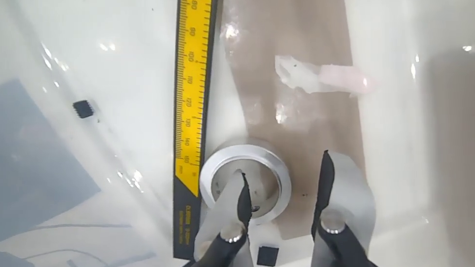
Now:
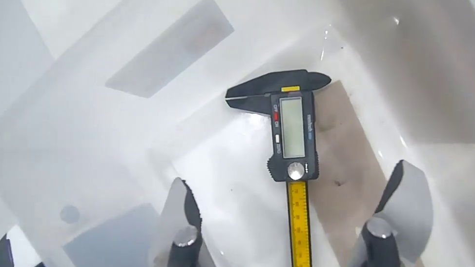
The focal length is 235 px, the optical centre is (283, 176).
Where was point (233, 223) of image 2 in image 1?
[71, 14]
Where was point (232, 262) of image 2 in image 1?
[77, 87]
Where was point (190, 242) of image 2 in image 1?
moved
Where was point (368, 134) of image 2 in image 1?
out of view
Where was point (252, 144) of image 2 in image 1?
out of view
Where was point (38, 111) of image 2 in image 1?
out of view
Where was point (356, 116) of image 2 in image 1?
out of view
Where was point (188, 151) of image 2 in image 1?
out of view
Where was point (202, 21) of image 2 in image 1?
out of view
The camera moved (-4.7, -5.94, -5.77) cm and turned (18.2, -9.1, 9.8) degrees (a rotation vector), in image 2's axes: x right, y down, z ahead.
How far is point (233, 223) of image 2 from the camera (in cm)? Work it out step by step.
In image 1: (71, 14)
Lens distortion: too large to triangulate
Depth by eye: about 18.5 cm
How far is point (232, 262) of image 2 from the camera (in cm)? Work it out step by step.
In image 1: (77, 87)
Lens distortion: too large to triangulate
Depth by eye: about 19.0 cm
